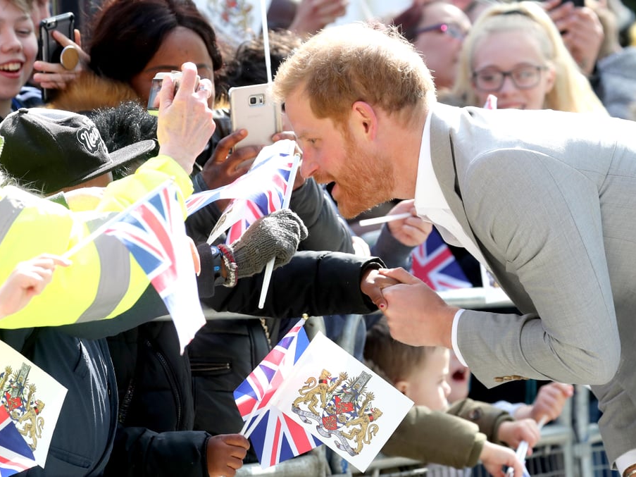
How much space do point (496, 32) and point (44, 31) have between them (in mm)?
3389

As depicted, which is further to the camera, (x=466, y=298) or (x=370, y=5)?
(x=370, y=5)

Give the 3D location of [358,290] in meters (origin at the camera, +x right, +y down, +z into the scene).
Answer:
(0.13, 0.16, 6.28)

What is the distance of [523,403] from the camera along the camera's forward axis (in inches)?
375

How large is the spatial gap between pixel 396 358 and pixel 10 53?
2.11 m

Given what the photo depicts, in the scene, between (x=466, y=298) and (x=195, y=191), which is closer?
(x=195, y=191)

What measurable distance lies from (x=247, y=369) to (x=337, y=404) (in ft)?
2.48

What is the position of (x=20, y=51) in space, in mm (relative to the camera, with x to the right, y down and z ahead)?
(-1106, -695, 7546)

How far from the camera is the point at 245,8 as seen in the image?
9.00 metres

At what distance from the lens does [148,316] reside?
16.8 ft

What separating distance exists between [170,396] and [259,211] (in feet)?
2.13

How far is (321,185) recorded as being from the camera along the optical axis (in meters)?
7.42

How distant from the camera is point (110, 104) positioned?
22.6 ft

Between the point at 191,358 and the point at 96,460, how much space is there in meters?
1.21

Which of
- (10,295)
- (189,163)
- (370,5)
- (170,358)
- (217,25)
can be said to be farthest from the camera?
(370,5)

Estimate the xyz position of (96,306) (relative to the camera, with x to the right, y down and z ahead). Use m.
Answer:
(-0.50, 0.15, 4.59)

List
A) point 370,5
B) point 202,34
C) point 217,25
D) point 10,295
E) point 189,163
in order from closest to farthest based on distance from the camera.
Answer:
point 10,295 → point 189,163 → point 202,34 → point 217,25 → point 370,5

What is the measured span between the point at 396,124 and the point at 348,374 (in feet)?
2.57

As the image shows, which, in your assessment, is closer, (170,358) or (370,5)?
(170,358)

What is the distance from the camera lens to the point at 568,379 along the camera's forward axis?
509 centimetres

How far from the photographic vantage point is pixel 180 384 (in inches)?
242

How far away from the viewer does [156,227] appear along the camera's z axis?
453 centimetres

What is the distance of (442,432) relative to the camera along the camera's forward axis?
7.86 metres
